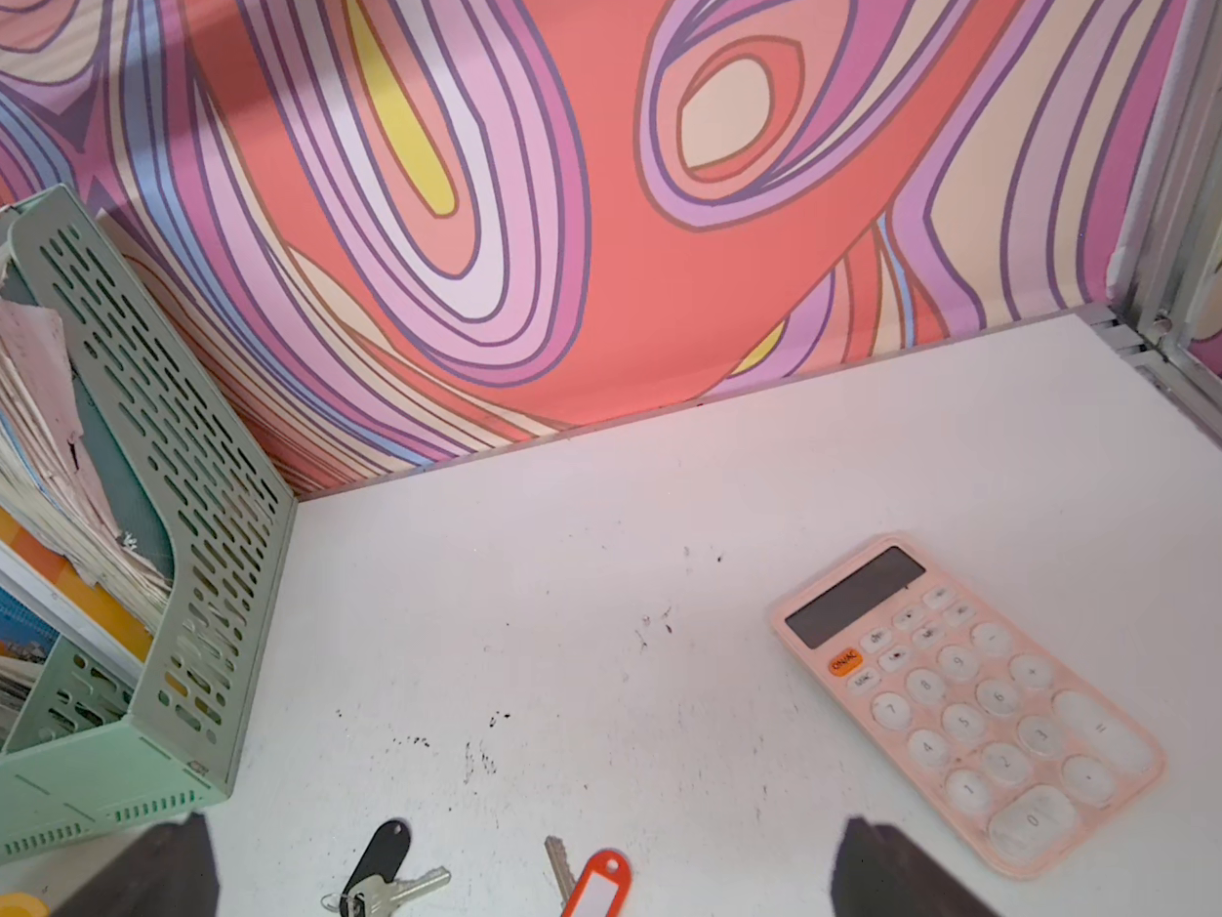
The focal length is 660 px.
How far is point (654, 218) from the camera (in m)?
0.46
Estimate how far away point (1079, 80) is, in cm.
40.1
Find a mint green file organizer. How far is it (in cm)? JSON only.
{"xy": [113, 753], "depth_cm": 36.6}
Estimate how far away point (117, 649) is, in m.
0.40
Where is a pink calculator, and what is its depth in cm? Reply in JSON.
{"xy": [1025, 753], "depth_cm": 28.1}
